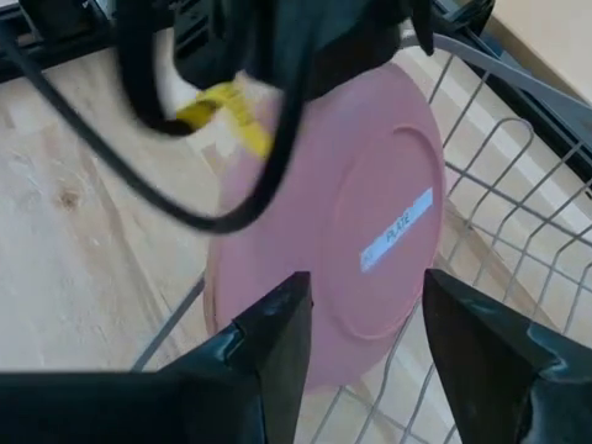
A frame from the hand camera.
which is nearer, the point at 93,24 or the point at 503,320 the point at 503,320
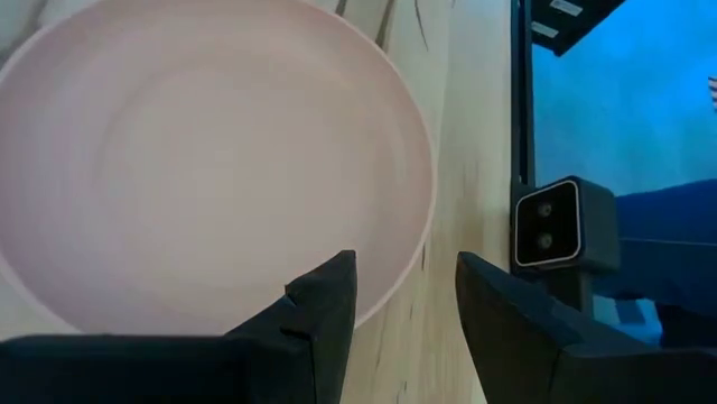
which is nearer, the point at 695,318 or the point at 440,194 the point at 440,194
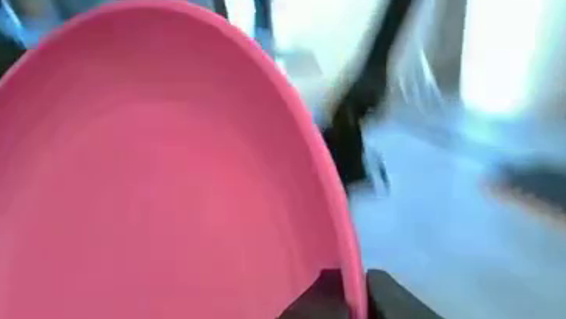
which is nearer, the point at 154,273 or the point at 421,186 the point at 154,273
